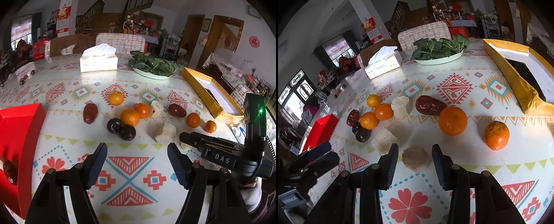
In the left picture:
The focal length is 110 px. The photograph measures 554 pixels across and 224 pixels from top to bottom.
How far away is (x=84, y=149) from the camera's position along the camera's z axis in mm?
157

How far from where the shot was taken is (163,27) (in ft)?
10.585

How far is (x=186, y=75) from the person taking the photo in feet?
1.424

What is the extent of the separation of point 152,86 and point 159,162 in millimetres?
241

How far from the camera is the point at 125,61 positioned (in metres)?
0.463

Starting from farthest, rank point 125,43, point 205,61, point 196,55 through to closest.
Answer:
point 196,55
point 205,61
point 125,43

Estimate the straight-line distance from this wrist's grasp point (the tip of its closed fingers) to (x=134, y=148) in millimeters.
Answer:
52

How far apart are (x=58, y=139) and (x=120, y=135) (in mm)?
122

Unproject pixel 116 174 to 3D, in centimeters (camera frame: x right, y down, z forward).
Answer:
(-3.2, 8.8, 14.1)

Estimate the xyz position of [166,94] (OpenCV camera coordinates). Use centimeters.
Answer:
(8.8, -6.9, 31.6)

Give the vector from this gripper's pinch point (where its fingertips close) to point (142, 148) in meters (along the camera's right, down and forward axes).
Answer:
(0.009, 0.022, 0.050)

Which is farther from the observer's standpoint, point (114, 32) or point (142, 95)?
point (114, 32)

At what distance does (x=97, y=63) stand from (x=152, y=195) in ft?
1.310

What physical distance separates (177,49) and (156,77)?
3824 millimetres

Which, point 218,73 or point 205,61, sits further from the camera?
point 205,61

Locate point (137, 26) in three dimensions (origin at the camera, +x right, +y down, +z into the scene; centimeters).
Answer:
(-1.1, -243.4, 208.9)

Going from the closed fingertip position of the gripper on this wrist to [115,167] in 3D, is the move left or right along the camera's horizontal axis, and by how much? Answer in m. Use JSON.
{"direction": "left", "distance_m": 0.034}

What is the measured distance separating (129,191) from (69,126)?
162 mm

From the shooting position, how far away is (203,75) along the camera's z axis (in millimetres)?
489

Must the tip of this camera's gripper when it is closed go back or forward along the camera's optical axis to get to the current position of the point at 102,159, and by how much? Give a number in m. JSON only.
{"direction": "back", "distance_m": 0.035}

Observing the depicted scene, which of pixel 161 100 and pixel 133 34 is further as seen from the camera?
pixel 133 34

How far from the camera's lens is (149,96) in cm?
29.3

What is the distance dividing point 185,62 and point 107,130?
3.531m

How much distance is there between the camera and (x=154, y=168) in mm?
158

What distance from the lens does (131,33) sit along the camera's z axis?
1972mm

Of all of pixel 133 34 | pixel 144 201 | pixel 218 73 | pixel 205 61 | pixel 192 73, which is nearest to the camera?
pixel 144 201

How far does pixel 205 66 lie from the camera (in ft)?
4.717
